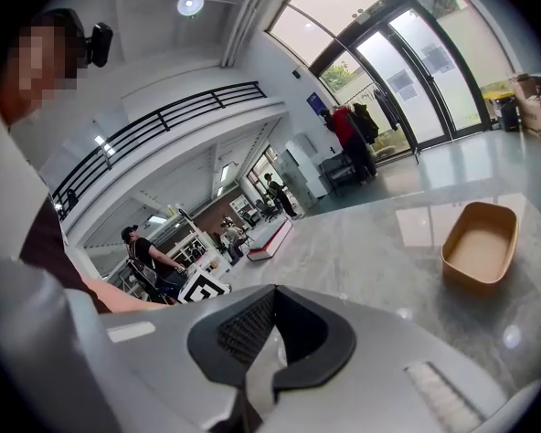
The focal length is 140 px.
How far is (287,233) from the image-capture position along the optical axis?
0.759m

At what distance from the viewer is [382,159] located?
2.387 meters

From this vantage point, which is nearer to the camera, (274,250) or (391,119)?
(274,250)

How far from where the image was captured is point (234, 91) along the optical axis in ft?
8.744

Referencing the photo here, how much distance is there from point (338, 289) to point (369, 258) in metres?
0.107

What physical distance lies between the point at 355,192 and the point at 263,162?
3398 millimetres

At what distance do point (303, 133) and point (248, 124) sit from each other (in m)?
1.413

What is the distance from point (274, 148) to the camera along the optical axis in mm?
4215

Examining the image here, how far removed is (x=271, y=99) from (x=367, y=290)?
391.6 centimetres

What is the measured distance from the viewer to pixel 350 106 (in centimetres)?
198.5

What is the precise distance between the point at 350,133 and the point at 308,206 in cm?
239.3

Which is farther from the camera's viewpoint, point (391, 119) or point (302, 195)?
point (302, 195)

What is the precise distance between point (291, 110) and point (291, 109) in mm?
34

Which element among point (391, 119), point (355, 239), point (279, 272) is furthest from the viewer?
point (391, 119)

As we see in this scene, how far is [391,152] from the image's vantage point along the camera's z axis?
7.062 ft

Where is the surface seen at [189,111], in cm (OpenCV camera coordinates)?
(-168.7, -214.2, 222.8)

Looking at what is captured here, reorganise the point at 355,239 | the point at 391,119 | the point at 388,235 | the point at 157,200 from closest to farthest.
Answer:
1. the point at 388,235
2. the point at 355,239
3. the point at 391,119
4. the point at 157,200

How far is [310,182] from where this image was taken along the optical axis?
339.2 cm

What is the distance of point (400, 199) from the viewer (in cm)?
34.4

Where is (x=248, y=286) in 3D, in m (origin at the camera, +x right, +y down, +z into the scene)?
(-0.096, 0.292, 0.538)

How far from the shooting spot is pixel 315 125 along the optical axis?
9.022 feet

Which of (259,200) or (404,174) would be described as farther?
(259,200)

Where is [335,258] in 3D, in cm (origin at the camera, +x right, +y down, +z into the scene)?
(18.7, 12.0, 36.1)
